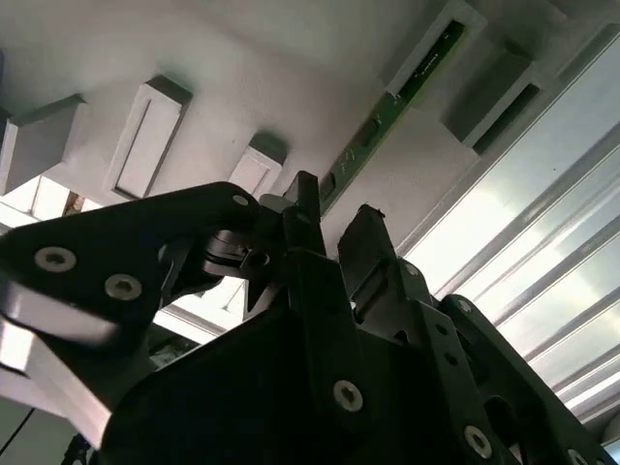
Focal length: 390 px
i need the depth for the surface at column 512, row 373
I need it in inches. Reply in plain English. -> The camera is separated from the surface at column 512, row 373 by 3.9in.
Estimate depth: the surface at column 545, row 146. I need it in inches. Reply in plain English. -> The camera is separated from the surface at column 545, row 146 by 6.8in.
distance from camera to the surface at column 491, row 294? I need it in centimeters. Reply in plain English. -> The camera is separated from the surface at column 491, row 294 by 21.9cm.
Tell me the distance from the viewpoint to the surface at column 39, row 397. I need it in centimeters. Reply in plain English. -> Looking through the camera, the surface at column 39, row 397 is about 7.0cm away.
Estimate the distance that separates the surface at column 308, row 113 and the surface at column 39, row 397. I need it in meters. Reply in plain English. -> As the crow flies, the surface at column 308, row 113 to the surface at column 39, row 397 is 0.133m.
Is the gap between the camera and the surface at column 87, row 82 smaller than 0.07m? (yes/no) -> No.
